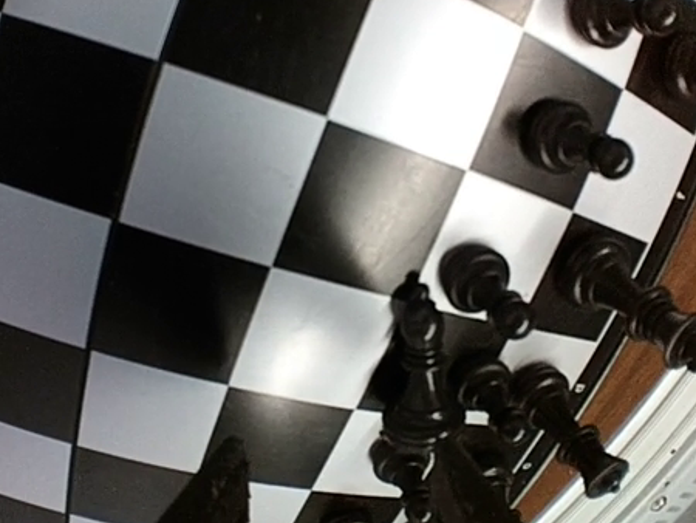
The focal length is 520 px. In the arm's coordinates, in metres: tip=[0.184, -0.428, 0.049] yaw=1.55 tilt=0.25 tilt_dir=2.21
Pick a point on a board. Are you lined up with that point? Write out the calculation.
Board: pixel (186, 76)
Where the gripper would land: (320, 392)
Offset right in the image ≈ -0.024 m
Offset up in the image ≈ 0.072 m
Image right, in the arm's axes = (cos(yaw), sin(yaw)) = (cos(1.55), sin(1.55)) = (0.021, 1.000)
Image up, in the arm's axes = (-sin(yaw), cos(yaw)) = (-1.000, 0.021)
Move = offset right × image right + offset up × image up = -0.024 × (0.021, 1.000) + 0.072 × (-1.000, 0.021) = (-0.073, -0.022) m
New position = tip + move = (0.184, -0.428) + (-0.073, -0.022) = (0.111, -0.450) m
Length of the move = √((-0.073)² + (-0.022)²) = 0.076 m
Lined up (within 0.02 m)? 0.076 ≥ 0.02, so no
